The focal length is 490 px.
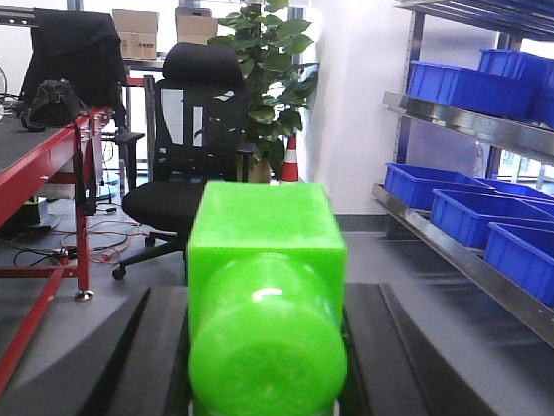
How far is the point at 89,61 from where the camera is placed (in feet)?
6.784

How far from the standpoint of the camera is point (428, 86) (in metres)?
2.167

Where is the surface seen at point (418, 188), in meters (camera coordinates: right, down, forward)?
(0.667, -0.094, 2.360)

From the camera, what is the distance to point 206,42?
285.4cm

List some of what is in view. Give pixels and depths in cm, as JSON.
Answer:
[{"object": "green block", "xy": [267, 230], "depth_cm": 9.4}]

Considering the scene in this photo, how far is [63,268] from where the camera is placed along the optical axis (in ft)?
6.609

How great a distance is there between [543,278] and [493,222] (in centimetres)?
29.8

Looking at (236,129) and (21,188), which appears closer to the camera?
(21,188)

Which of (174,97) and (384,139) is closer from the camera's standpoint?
(174,97)

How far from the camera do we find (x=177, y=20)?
9.329 ft

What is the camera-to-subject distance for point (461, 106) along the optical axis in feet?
6.757

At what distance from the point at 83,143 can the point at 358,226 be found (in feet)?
5.455

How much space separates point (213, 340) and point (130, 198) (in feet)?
6.951

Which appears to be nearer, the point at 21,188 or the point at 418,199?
the point at 21,188

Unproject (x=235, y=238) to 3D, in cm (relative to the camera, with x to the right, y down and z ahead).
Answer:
(-0.8, 0.6, 9.1)

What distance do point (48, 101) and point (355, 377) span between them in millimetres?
1875

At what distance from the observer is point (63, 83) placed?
71.69 inches

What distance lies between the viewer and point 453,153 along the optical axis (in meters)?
2.886
